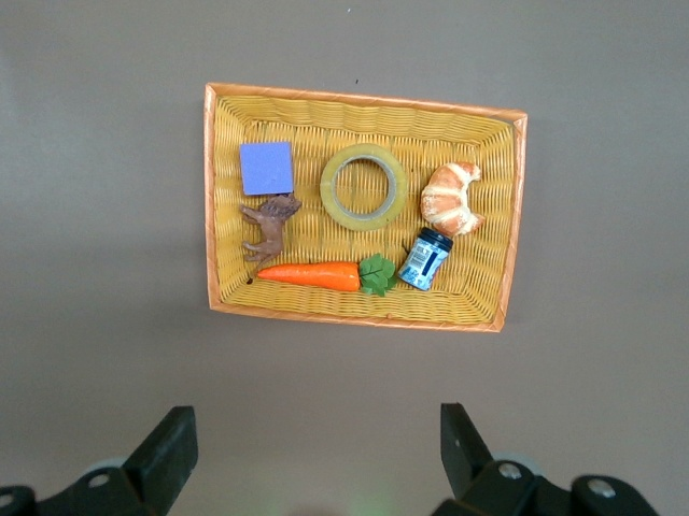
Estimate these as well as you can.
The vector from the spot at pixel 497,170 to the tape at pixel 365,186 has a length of 17 cm.
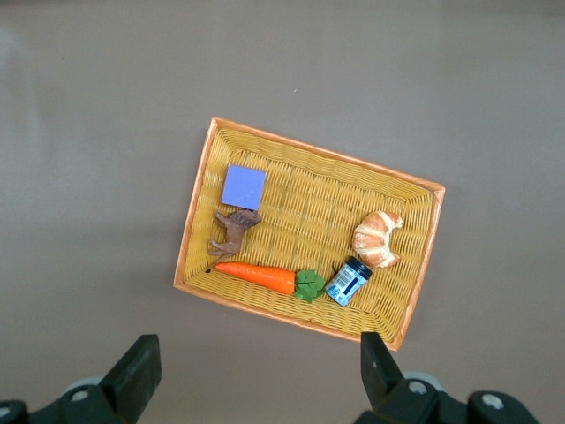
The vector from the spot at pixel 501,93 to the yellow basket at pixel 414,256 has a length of 33 cm.
